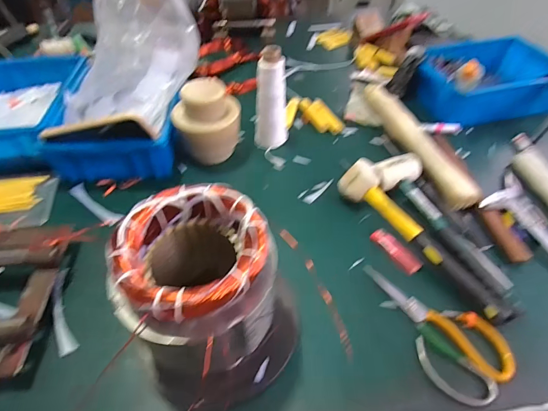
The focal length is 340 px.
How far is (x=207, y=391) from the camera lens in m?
0.35

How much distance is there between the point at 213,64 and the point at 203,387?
0.76 meters

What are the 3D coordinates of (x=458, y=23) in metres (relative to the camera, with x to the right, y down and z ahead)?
(1.041, -1.026, 1.890)

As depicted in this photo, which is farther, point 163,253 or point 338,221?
point 338,221

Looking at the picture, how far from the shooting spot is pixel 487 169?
62.3 cm

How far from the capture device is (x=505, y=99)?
68.0 centimetres

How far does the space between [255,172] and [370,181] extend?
201mm

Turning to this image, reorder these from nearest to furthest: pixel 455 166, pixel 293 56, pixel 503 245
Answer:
1. pixel 503 245
2. pixel 455 166
3. pixel 293 56

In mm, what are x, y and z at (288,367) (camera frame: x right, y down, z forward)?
(17, 182, 377)

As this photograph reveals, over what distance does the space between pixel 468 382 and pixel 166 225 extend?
369mm

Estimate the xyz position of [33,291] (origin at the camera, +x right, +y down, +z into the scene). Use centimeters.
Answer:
(-29.8, 10.7, 41.5)

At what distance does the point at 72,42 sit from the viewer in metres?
0.92

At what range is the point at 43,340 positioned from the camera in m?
0.40

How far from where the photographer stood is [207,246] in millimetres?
394

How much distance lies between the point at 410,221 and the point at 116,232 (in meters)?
0.38

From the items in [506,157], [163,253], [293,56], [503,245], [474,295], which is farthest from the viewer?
[293,56]

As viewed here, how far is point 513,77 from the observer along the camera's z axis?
0.82 metres

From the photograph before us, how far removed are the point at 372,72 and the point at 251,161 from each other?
431 mm

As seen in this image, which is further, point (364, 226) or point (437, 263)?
point (364, 226)

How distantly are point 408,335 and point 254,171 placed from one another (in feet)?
1.16

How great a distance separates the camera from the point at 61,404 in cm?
36.7

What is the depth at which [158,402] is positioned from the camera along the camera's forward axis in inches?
13.89

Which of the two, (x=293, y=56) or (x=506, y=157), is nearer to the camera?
(x=506, y=157)
